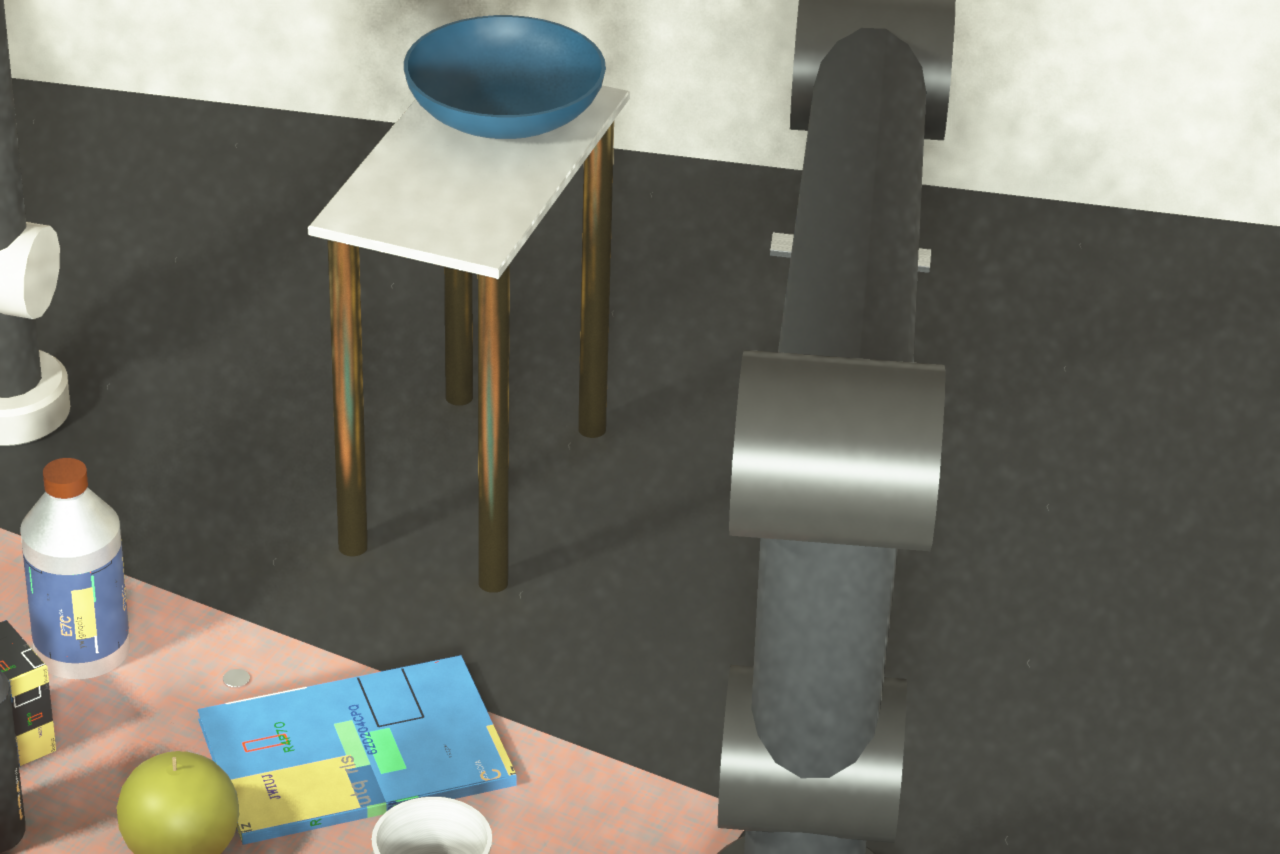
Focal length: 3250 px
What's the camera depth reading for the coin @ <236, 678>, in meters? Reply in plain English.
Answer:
Around 2.33 meters.
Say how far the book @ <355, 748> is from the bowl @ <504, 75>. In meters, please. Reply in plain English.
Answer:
I get 0.52 meters.
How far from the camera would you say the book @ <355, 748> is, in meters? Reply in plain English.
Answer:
Its depth is about 2.26 meters.
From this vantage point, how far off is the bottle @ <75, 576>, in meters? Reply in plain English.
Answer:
2.27 meters from the camera.
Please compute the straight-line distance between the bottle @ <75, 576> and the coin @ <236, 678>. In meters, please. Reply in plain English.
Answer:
Just about 0.14 meters.
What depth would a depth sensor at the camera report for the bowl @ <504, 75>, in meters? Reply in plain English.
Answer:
It's roughly 2.43 meters from the lens.
